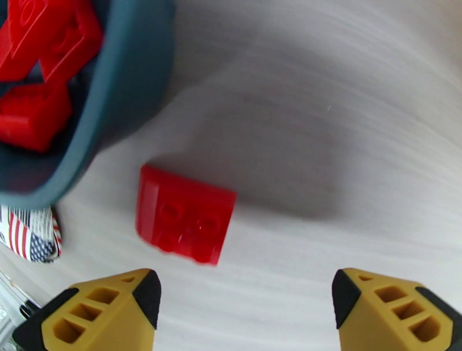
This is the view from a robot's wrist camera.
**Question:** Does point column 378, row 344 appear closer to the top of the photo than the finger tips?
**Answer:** No.

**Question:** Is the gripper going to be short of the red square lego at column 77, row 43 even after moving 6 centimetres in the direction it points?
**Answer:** No

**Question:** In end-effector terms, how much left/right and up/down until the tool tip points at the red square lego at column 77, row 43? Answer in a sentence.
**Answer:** Go 7.3 centimetres left and 9.9 centimetres up.

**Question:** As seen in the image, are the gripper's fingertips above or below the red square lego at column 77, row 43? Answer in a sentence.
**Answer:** The gripper's fingertips appear below the red square lego at column 77, row 43 in the image.

